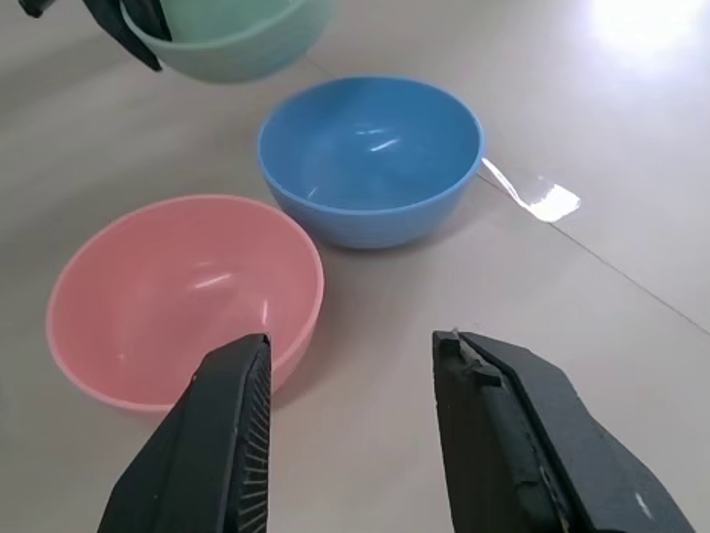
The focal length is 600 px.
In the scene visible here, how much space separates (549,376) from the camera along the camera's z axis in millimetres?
78

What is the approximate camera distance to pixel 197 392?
7.4 cm

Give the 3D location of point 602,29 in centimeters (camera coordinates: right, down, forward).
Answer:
(21.4, -20.6, 54.8)

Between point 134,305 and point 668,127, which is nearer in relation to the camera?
point 134,305

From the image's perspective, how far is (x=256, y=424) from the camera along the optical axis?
0.244 feet

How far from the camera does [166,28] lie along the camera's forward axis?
33.5 centimetres

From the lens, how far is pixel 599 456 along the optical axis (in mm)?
66

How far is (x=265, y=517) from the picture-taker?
0.253ft

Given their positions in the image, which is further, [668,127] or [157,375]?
[668,127]

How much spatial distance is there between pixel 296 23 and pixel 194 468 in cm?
29.4

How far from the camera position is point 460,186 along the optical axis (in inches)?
12.57

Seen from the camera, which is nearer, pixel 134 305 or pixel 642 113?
pixel 134 305

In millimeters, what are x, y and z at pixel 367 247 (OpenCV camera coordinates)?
(7, -11, 346)

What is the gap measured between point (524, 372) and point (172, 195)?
364 millimetres

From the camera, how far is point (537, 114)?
0.46 m

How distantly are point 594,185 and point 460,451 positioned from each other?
14.45 inches

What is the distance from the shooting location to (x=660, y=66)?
50.8 centimetres

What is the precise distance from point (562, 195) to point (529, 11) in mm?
251

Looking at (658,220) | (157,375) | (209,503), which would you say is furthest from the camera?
(658,220)

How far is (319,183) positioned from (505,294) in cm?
13.1

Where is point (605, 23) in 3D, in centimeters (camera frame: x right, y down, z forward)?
(21.9, -21.3, 55.3)

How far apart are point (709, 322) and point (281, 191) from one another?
0.24m

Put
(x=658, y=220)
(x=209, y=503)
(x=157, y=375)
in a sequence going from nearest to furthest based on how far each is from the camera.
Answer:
(x=209, y=503)
(x=157, y=375)
(x=658, y=220)
